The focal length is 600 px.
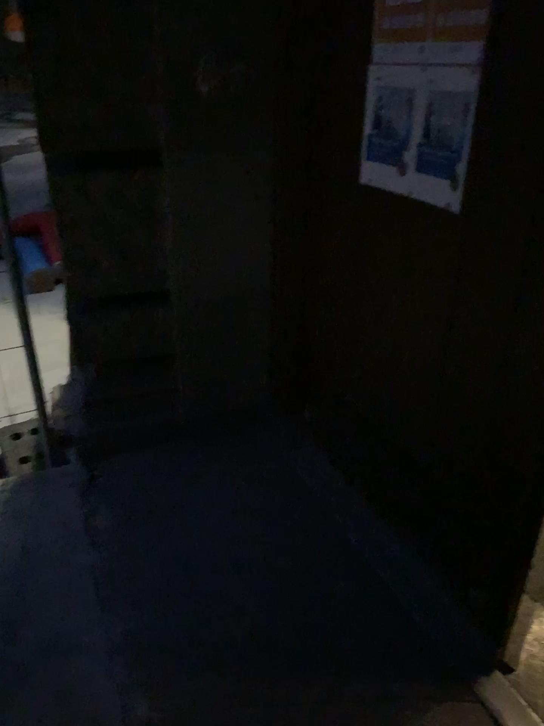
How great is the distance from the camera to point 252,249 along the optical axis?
2248 mm

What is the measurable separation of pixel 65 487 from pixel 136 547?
46 centimetres

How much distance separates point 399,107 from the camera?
156 cm

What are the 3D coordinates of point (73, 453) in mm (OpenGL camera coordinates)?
(-794, -397, -2424)

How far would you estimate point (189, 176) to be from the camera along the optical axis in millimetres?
2061

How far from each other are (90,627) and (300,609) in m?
0.60

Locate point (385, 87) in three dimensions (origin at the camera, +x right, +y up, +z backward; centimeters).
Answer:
(31, 71, -160)

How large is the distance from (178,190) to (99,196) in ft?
0.89

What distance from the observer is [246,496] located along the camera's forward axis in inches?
86.8

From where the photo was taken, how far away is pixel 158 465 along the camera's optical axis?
237cm

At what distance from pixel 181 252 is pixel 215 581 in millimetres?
1129

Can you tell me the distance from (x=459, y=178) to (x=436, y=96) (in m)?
0.21

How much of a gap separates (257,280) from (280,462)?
72 cm

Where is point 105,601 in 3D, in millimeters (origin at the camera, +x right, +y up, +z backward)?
(-491, -727, -1779)

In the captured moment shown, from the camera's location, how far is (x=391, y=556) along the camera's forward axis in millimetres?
1911

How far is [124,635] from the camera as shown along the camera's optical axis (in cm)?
167

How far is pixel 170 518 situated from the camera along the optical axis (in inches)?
82.4

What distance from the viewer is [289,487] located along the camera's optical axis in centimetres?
224
